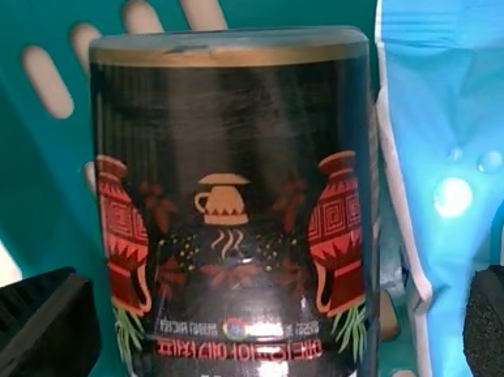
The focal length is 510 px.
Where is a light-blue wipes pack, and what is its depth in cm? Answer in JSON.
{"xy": [449, 128], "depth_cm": 11.2}
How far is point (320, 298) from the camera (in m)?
0.11
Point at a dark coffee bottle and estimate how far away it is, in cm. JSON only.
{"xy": [233, 231], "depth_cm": 9.9}
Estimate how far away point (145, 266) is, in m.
0.10
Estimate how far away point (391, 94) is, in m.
0.12
